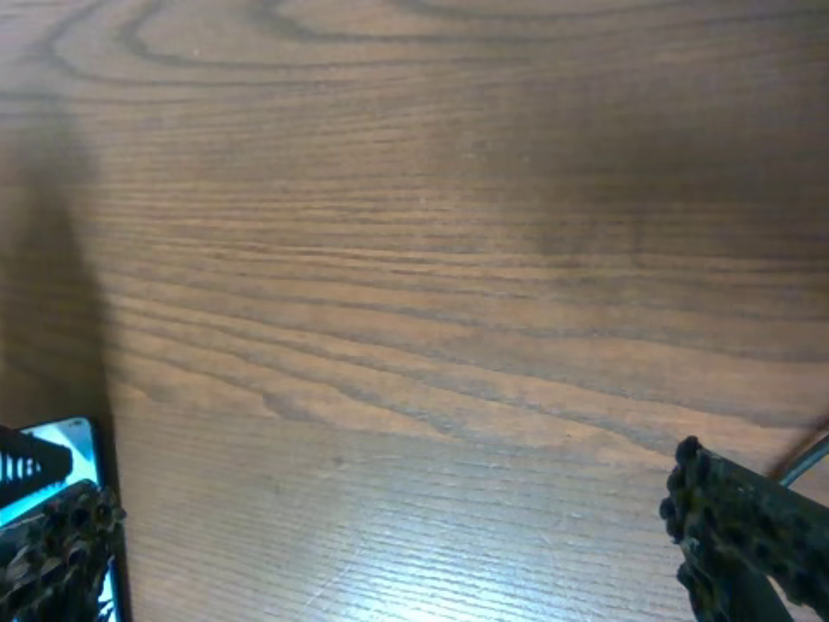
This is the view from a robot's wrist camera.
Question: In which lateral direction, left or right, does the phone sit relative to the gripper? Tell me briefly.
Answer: Left!

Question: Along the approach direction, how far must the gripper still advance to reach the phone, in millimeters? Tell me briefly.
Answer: The phone is 196 millimetres ahead.

